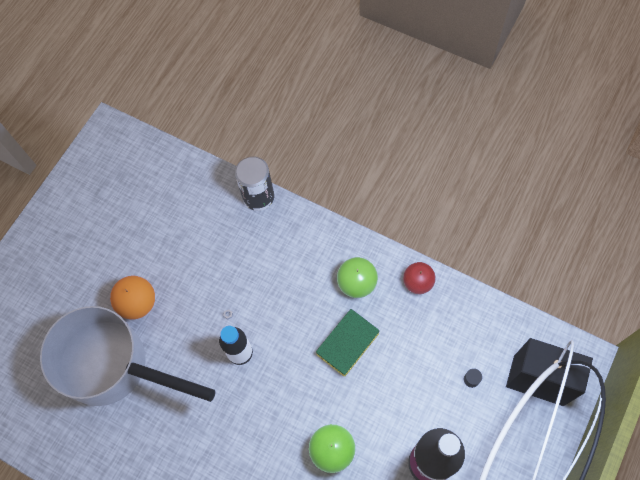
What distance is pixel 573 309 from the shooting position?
220.3 centimetres

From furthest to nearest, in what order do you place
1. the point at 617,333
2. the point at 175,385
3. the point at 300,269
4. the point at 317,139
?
the point at 317,139 > the point at 617,333 > the point at 300,269 > the point at 175,385

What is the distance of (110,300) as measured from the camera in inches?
56.85

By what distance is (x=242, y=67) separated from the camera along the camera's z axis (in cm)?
255.0

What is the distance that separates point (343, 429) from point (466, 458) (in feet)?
0.762

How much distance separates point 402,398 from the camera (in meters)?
1.408

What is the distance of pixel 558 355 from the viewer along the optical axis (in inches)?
50.49

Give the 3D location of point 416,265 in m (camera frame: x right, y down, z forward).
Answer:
(0.184, 0.049, 1.446)

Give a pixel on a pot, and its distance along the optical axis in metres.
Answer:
(101,359), 1.453 metres

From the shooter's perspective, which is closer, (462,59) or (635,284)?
(635,284)

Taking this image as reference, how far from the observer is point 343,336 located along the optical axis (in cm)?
142.9

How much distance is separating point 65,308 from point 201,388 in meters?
0.374

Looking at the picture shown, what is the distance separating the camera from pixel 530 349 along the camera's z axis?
4.225 ft

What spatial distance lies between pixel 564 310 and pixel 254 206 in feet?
3.644

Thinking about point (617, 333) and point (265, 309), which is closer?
point (265, 309)

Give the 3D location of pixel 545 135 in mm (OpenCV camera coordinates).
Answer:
(718, -333, 2413)

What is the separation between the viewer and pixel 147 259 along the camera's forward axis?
1528mm

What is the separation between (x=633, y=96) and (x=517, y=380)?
4.868ft

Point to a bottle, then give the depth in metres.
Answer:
(437, 455), 1.133 metres
